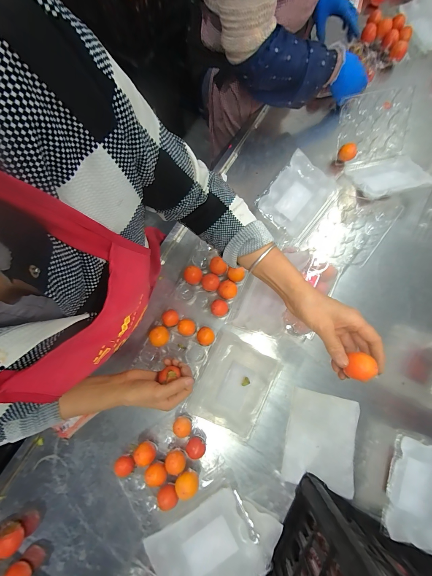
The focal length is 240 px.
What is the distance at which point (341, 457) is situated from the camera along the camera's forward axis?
524 millimetres

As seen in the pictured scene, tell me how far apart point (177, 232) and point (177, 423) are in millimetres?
446

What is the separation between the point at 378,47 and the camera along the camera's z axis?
0.734 meters

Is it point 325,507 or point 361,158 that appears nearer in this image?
point 325,507

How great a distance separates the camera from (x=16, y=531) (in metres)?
0.488

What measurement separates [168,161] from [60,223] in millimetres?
143

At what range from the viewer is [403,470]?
0.491 meters

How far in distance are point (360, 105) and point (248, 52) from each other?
0.336 metres

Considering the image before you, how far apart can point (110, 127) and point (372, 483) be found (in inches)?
30.62

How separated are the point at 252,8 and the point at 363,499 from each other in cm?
98.4

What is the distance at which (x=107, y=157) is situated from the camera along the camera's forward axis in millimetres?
198

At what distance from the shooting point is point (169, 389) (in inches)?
15.81

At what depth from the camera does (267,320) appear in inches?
18.84

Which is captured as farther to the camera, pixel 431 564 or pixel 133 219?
pixel 431 564

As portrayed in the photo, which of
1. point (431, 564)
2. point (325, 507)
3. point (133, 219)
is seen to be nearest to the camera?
point (133, 219)

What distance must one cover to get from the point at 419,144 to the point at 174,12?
1052 millimetres

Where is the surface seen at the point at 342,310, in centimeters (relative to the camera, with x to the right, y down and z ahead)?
(17.9, 3.2, 34.0)

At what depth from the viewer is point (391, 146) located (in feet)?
2.231

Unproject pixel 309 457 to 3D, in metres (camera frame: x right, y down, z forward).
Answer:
(0.206, 0.375, 0.531)

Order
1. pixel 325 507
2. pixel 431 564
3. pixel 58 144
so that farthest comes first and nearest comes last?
pixel 431 564, pixel 325 507, pixel 58 144

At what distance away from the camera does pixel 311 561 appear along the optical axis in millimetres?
413

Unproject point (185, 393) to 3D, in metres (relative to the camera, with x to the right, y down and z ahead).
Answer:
(-0.055, 0.192, 0.438)

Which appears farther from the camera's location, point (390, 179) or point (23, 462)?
point (390, 179)
